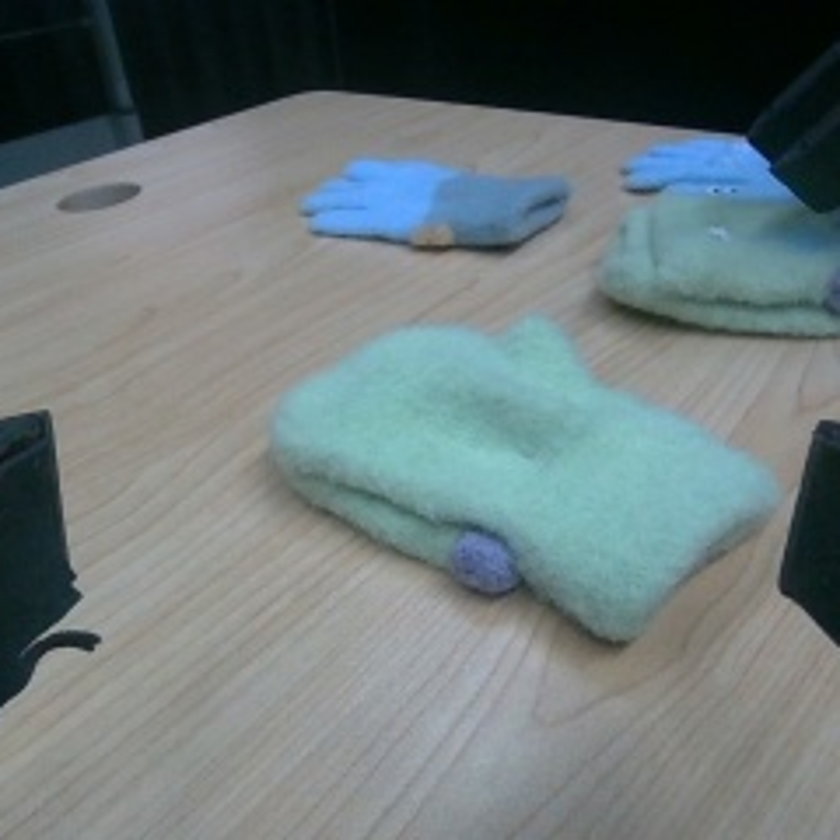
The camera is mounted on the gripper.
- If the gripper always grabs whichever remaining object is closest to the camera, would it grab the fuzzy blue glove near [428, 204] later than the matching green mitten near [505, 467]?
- yes
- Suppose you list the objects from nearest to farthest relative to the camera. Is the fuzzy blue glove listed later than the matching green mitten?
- yes
